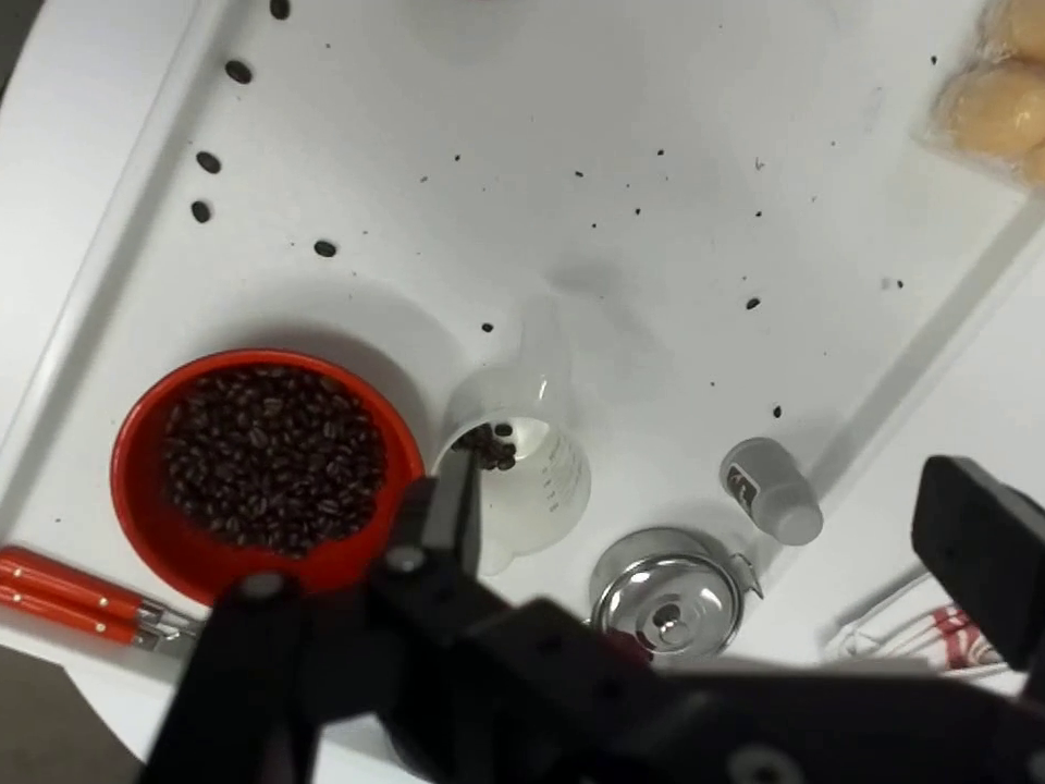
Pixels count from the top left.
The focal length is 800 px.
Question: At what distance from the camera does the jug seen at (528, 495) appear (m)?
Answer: Roughly 0.499 m from the viewpoint.

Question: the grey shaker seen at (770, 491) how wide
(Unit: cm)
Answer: I'd estimate 4.1 cm.

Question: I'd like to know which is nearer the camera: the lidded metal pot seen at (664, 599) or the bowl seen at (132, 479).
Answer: The nearer one is the bowl.

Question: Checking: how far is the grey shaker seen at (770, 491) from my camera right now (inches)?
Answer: I'd estimate 17.8 in.

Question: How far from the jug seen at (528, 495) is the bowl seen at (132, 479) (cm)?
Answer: Just about 22.2 cm.

